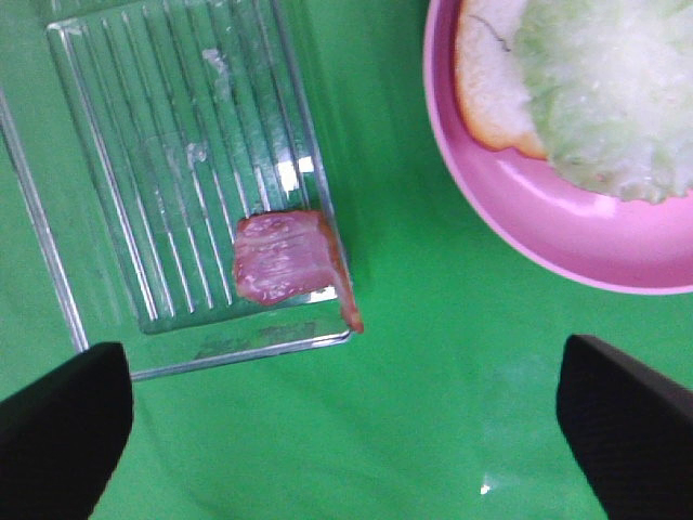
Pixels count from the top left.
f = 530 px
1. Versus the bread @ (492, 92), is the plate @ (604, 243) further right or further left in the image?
Right
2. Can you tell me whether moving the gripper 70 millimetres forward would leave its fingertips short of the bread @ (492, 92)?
Yep
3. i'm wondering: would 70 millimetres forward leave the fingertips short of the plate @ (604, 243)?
Yep
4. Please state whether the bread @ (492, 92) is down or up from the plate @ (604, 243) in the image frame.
Up
